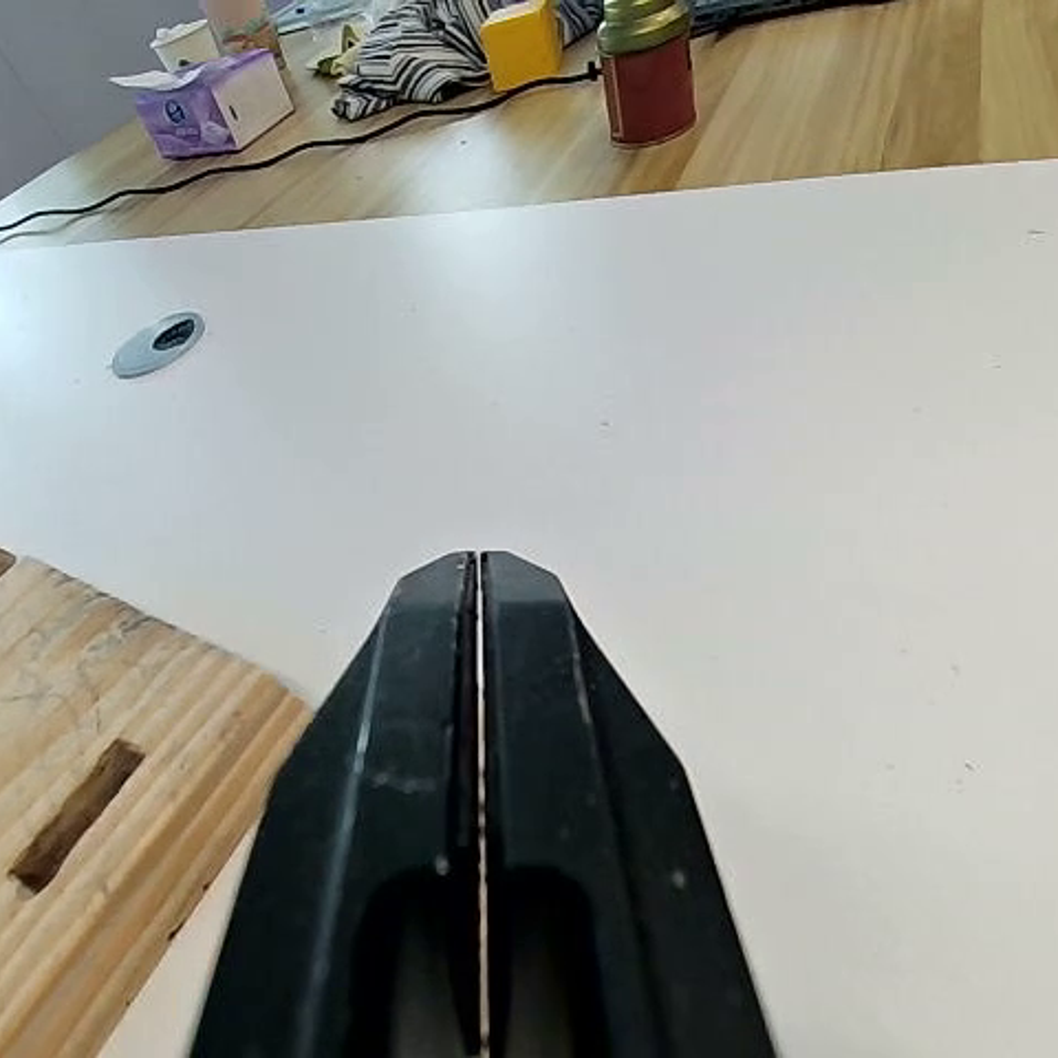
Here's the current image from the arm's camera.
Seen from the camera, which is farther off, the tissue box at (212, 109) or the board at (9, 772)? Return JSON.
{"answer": "tissue box"}
